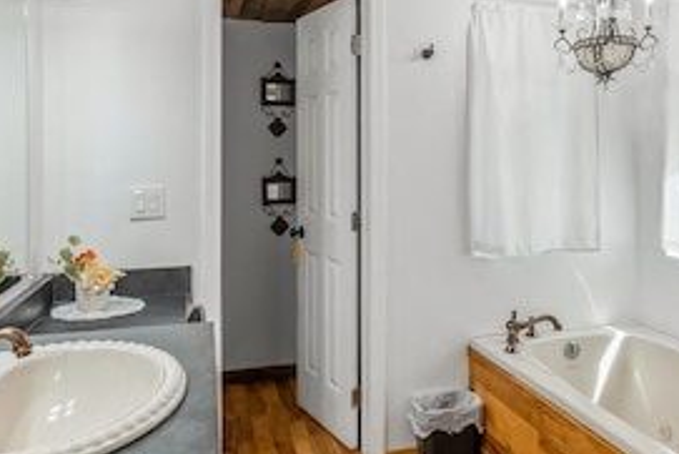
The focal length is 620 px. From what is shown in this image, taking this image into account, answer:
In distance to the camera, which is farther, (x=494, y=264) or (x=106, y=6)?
(x=494, y=264)

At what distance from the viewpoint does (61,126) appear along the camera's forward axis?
2.27 metres

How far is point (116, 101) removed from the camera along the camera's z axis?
230 centimetres

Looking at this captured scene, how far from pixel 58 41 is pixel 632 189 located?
2518 millimetres

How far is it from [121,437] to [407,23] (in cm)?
199

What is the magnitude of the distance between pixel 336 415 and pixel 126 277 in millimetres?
1166

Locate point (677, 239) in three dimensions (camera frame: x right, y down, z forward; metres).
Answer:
(1.45, 0.04, 2.53)

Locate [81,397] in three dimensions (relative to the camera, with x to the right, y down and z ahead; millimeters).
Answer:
(-536, 346, 1424)

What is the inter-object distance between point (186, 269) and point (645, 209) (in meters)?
2.05

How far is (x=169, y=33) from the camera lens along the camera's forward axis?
2309mm

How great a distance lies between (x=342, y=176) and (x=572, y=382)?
134cm

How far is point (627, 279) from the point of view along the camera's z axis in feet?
9.41

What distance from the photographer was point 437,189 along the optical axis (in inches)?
103

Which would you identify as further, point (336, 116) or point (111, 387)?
point (336, 116)

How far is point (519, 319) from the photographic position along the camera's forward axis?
2.76 meters

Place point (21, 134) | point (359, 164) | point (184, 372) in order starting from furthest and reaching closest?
point (359, 164) > point (21, 134) > point (184, 372)

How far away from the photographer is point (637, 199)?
2822mm

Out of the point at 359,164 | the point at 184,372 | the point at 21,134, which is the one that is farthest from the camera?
the point at 359,164

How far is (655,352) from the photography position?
260 cm

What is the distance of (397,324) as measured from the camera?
2.64 metres

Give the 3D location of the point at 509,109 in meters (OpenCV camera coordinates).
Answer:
(0.75, -0.52, 2.57)

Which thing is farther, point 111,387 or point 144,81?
point 144,81

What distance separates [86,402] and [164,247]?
1039mm
